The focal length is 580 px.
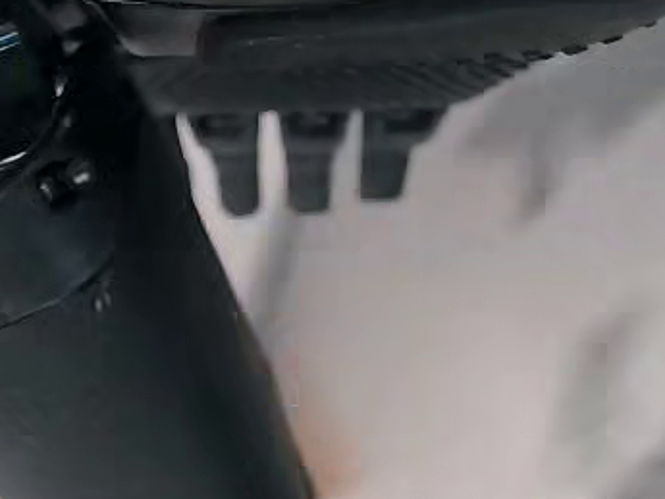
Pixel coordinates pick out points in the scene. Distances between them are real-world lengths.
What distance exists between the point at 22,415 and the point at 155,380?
15 millimetres

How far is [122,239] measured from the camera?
0.196 ft

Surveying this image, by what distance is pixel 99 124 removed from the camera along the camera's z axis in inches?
2.30

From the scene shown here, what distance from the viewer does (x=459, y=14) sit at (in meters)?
0.06

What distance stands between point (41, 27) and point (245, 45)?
0.067ft

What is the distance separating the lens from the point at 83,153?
5.6cm

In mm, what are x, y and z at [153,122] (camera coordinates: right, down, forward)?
(-21, -15, 67)

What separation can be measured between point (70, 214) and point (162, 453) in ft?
0.11

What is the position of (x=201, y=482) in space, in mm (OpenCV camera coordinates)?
(-17, 31, 73)

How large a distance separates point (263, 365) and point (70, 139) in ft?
0.16

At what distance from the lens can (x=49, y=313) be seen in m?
0.06

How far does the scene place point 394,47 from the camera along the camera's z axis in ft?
0.22

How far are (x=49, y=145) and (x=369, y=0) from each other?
0.03m

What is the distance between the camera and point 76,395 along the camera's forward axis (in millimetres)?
61

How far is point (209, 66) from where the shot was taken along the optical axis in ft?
0.22

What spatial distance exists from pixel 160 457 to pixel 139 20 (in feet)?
0.17

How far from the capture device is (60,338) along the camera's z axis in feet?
0.19

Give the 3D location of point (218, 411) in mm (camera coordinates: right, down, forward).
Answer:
(-15, 21, 74)
